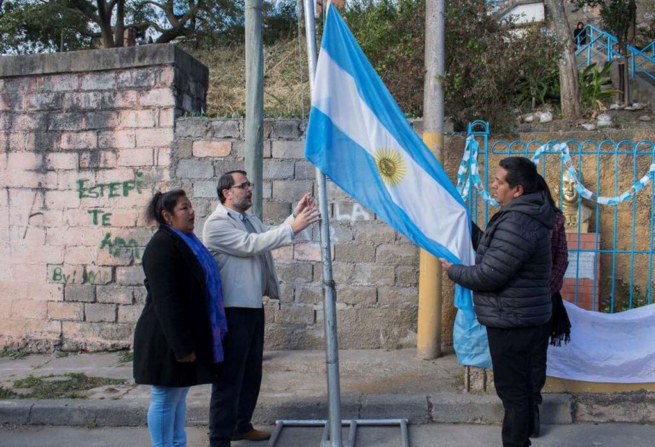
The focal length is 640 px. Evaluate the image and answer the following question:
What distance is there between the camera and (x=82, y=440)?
180 inches

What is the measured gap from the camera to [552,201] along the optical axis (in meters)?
3.70

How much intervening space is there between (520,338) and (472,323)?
1242 mm

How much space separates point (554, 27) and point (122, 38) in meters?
12.1

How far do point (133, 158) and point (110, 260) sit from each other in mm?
1078

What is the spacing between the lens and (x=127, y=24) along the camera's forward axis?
732 inches

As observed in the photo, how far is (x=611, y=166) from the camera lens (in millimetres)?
6219

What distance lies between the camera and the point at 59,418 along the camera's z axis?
4895 millimetres

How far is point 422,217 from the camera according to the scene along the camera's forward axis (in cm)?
377

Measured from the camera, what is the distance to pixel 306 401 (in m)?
4.84

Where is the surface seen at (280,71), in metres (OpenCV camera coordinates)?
(-0.90, -2.92, 12.20)

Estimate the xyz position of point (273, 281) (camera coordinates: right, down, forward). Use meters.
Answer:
(-0.37, 0.39, 4.32)

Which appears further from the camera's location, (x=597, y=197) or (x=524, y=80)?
(x=524, y=80)

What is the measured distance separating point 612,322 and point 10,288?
19.3 feet

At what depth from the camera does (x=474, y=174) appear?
5684mm

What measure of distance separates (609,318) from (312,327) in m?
2.72

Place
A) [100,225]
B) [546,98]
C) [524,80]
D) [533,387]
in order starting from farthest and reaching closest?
[546,98] → [524,80] → [100,225] → [533,387]

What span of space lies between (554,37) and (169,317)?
6.35m

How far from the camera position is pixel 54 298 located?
6.68m

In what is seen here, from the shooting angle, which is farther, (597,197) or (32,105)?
(32,105)

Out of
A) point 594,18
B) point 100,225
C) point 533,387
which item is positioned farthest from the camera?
point 594,18

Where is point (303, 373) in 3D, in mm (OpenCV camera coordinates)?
(-212, 1314, 5555)

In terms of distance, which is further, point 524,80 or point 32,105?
point 524,80
